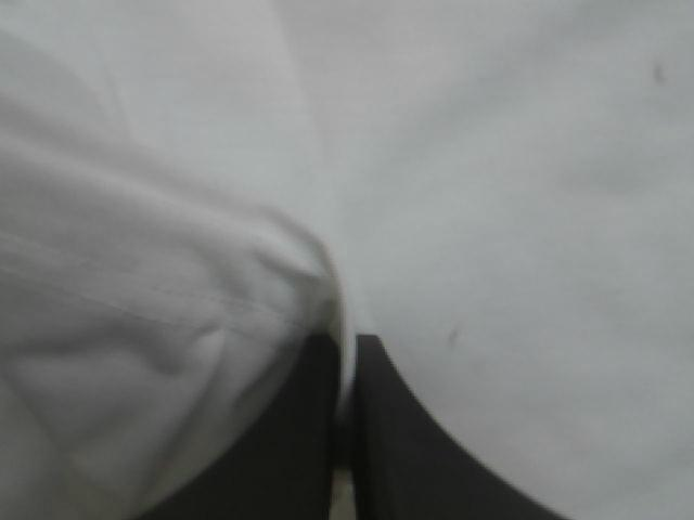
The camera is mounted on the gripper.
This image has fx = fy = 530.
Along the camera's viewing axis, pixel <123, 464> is 12.0 cm out.
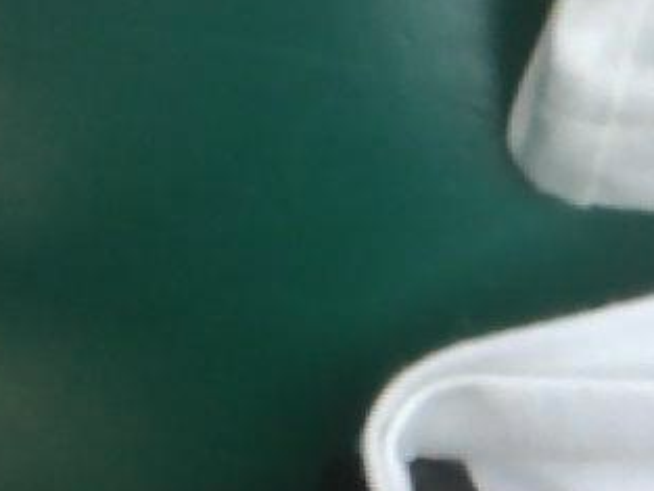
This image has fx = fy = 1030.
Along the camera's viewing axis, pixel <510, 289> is 11.1 cm out.
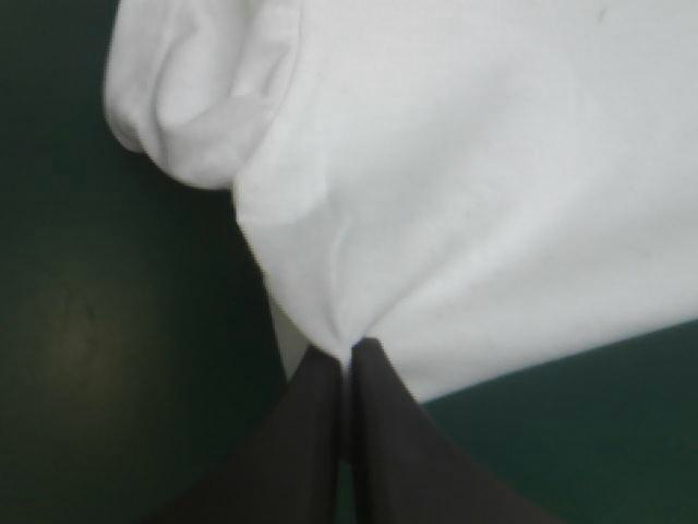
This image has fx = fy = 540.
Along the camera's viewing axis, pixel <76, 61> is 18.4 cm out.
